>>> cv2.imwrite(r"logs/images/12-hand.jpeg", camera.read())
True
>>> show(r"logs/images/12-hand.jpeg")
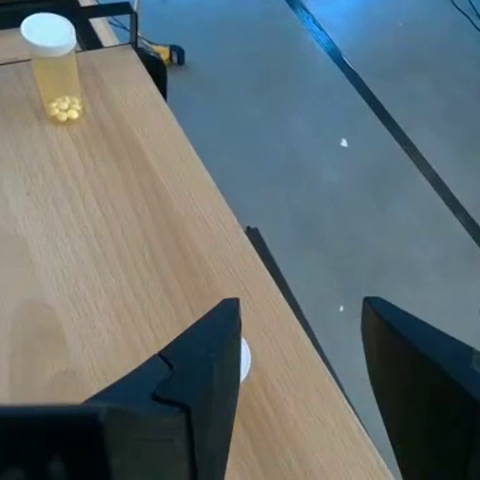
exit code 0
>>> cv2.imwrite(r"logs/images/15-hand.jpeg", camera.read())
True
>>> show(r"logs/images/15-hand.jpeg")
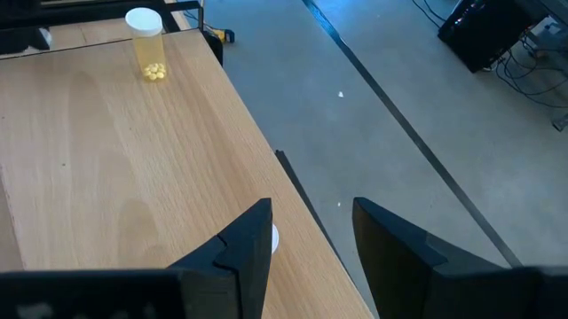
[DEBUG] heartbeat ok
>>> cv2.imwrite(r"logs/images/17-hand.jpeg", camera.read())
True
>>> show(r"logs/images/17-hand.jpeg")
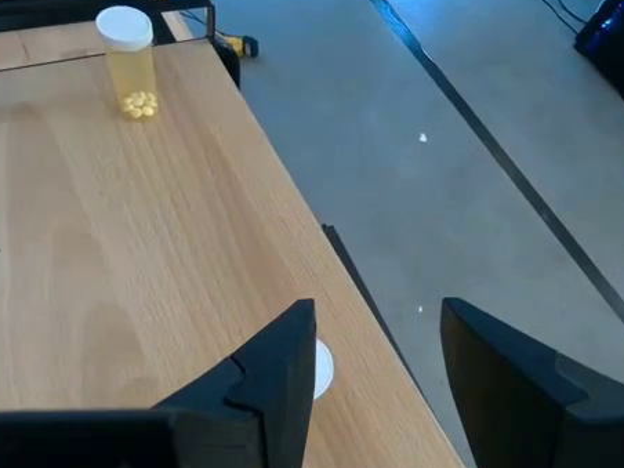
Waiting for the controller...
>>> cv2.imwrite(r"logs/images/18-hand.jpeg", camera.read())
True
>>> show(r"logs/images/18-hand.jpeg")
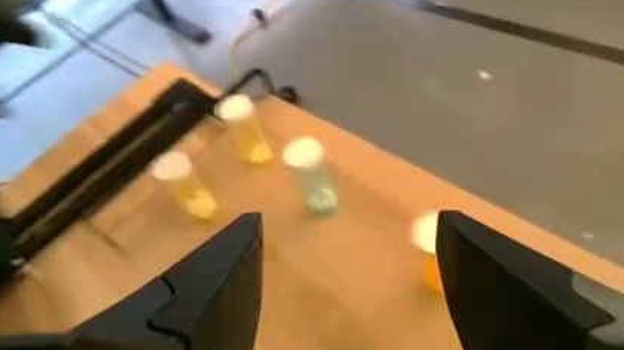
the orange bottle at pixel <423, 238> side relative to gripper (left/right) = right
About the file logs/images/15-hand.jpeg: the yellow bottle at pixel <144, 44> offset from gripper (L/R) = left by 134 millimetres
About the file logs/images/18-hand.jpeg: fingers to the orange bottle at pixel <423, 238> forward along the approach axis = 141 millimetres
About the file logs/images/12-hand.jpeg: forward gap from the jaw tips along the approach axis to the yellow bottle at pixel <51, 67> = 163 millimetres
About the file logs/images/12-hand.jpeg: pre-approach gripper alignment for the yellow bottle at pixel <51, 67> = left by 132 millimetres, then up by 62 millimetres
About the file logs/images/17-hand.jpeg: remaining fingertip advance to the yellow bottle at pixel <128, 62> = 164 millimetres
